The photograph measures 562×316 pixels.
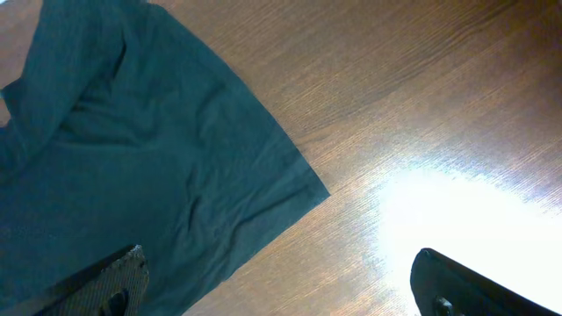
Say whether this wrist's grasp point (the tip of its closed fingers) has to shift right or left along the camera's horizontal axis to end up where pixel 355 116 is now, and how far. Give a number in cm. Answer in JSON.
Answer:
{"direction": "right", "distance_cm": 11.0}

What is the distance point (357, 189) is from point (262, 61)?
0.752ft

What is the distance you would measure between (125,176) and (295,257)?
277mm

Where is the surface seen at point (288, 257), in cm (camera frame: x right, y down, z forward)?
(1.5, 14.7, 41.6)

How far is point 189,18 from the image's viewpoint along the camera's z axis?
41.0cm

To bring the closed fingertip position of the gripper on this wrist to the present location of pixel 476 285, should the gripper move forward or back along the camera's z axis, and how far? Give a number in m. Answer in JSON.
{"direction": "back", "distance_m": 0.028}

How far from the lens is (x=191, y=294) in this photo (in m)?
0.421

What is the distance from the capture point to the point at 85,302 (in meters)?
0.066

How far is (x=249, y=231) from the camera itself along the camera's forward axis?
415 millimetres

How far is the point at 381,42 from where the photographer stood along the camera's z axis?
1.325 feet

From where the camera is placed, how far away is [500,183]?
0.406 m

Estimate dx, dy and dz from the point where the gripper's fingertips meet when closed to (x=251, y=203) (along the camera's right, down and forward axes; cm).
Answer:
(-3.9, 3.2, 31.8)

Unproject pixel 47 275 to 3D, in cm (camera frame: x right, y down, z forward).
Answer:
(-34.6, 17.8, 42.3)

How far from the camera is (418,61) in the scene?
1.324 feet

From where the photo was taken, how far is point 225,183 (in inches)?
16.26

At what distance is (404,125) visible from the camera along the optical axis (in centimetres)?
40.7

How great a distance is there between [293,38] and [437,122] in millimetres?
239

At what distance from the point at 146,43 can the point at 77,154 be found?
193 mm

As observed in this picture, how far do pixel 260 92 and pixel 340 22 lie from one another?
0.152 meters

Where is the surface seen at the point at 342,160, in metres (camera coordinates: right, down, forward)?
(0.093, 0.005, 0.410)

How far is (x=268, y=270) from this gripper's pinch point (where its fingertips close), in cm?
34.9

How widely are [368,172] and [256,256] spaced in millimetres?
203
